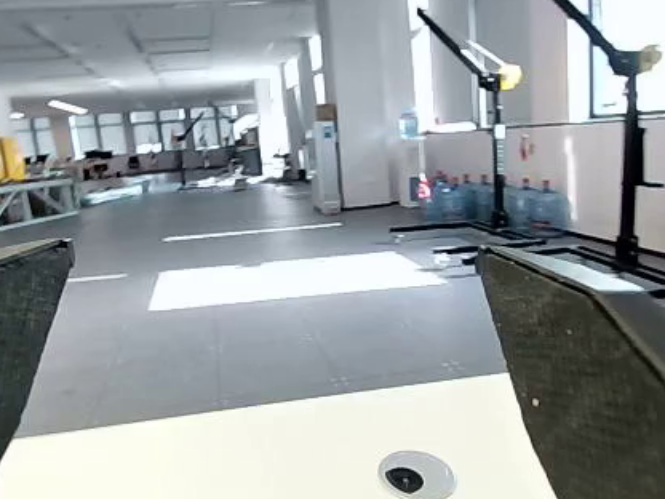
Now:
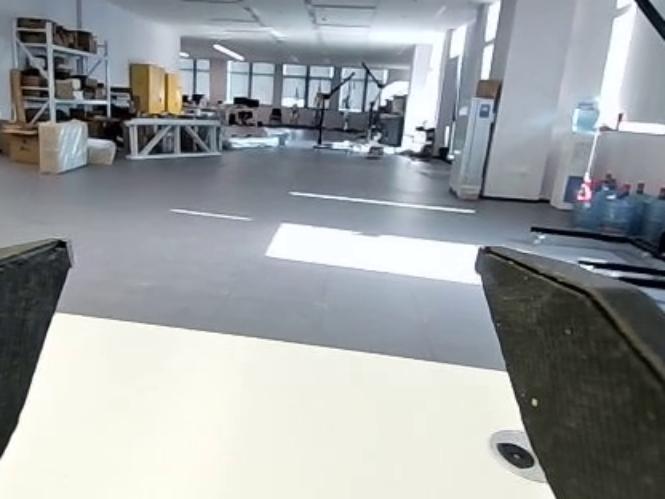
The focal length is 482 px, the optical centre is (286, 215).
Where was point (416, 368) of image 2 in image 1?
[293, 409]
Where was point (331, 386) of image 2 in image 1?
[208, 457]
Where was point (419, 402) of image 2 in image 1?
[299, 446]
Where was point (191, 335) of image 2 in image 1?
[41, 445]
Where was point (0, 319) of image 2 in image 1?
on the gripper
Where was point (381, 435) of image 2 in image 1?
[264, 498]
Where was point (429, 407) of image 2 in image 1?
[309, 448]
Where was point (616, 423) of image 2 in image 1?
on the gripper
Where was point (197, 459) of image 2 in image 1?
out of view
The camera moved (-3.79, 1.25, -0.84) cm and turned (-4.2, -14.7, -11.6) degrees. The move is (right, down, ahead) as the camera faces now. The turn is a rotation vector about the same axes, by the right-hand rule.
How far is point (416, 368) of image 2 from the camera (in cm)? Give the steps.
In image 1: (293, 409)
Lens distortion: small
Without the rotation = (293, 409) rotated by (4.2, 14.7, 11.6) degrees = (381, 384)
Shift in x = 381 - 416 = -35 px
Pixels from centre = 381 - 286 = 95 px
Depth = (focal length * move right - pixels from centre * move ahead) / shift = (482 * (-3.79) - 95 * (-0.84)) / (-35) = (-1826.78 - (-79.8)) / (-35) = -1746.98 / (-35) = 49.9 cm
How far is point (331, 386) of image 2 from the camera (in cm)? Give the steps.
In image 1: (208, 457)
Lens distortion: small
Without the rotation = (208, 457) rotated by (4.2, 14.7, 11.6) degrees = (291, 403)
Shift in x = 291 - 331 = -40 px
Pixels from centre = 291 - 286 = 5 px
Depth = (focal length * move right - pixels from centre * move ahead) / shift = (482 * (-3.79) - 5 * (-0.84)) / (-40) = (-1826.78 - (-4.2)) / (-40) = -1822.58 / (-40) = 45.6 cm
